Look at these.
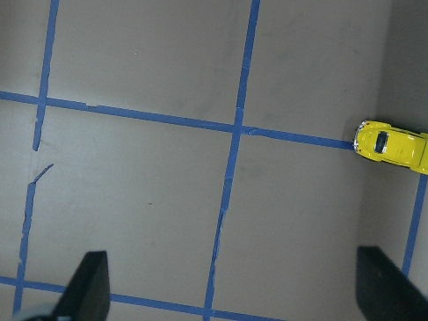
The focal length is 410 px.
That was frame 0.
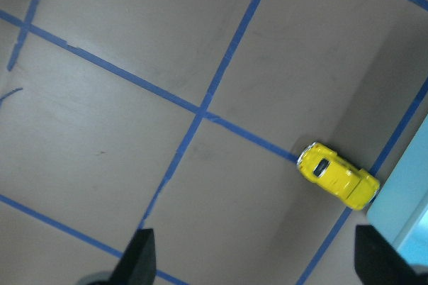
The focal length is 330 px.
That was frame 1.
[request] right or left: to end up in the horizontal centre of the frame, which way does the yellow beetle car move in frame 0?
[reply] Left.
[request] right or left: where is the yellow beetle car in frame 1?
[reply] Right.
